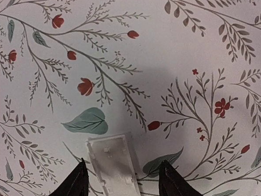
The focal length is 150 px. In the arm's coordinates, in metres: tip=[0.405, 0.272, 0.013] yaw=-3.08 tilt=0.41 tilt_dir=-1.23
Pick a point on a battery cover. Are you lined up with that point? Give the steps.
Battery cover: pixel (113, 162)
Where the gripper would land: (123, 163)
Gap right in the picture ~ -0.007 m
Gap up in the picture ~ 0.000 m
Picture right, in the arm's axes = (cos(yaw), sin(yaw)) = (cos(-3.08), sin(-3.08)) = (-0.998, -0.062)
Picture up, in the arm's axes = (-sin(yaw), cos(yaw)) = (0.062, -0.998)
Move = gap right * picture right + gap up * picture up = -0.007 * (-0.998, -0.062) + 0.000 * (0.062, -0.998) = (0.007, 0.000) m
New position = tip + move = (0.405, 0.272) + (0.007, 0.000) = (0.412, 0.272) m
Distance to move = sqrt(0.007**2 + 0.000**2) = 0.007 m
Lined up (within 0.02 m)? 0.007 < 0.02, so yes
